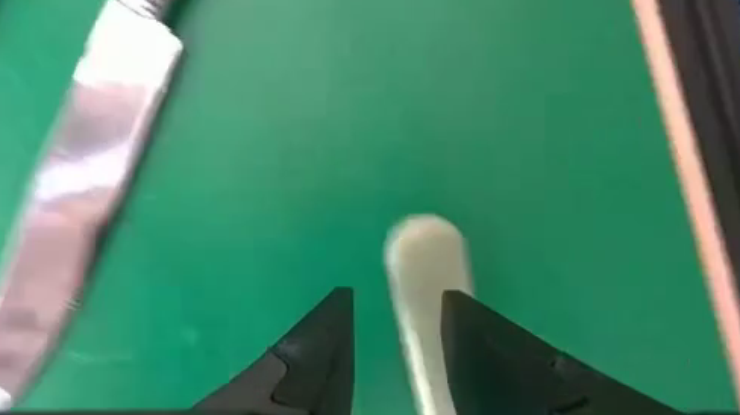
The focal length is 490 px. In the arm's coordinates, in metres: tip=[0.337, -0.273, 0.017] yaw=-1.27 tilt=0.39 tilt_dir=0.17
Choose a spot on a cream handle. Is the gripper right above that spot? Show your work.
Cream handle: pixel (425, 274)
Where the gripper would land: (388, 299)
Gap right in the picture ≈ 0.009 m
Gap up in the picture ≈ 0.007 m
Picture right, in the arm's axes = (cos(yaw), sin(yaw)) = (cos(-1.27), sin(-1.27)) = (0.296, -0.955)
Picture up, in the arm's axes = (-sin(yaw), cos(yaw)) = (0.955, 0.296)
Move = gap right · picture right + gap up · picture up = 0.009 · (0.296, -0.955) + 0.007 · (0.955, 0.296) = (0.009, -0.007) m
New position = tip + move = (0.337, -0.273) + (0.009, -0.007) = (0.346, -0.280) m
Length of the move = √(0.009² + (-0.007)²) = 0.011 m
Lined up (within 0.02 m)? 0.011 < 0.02, so yes
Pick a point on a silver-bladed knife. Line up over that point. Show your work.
Silver-bladed knife: pixel (62, 220)
Where the gripper would land: (388, 299)
Gap right in the picture ≈ -0.085 m
Gap up in the picture ≈ 0.020 m
Picture right, in the arm's axes = (cos(yaw), sin(yaw)) = (cos(-1.27), sin(-1.27)) = (0.296, -0.955)
Picture up, in the arm's axes = (-sin(yaw), cos(yaw)) = (0.955, 0.296)
Move = gap right · picture right + gap up · picture up = -0.085 · (0.296, -0.955) + 0.020 · (0.955, 0.296) = (-0.006, 0.087) m
New position = tip + move = (0.337, -0.273) + (-0.006, 0.087) = (0.331, -0.186) m
Length of the move = √((-0.006)² + 0.087²) = 0.087 m
Lined up to begin with (within 0.02 m)? 0.087 ≥ 0.02, so no
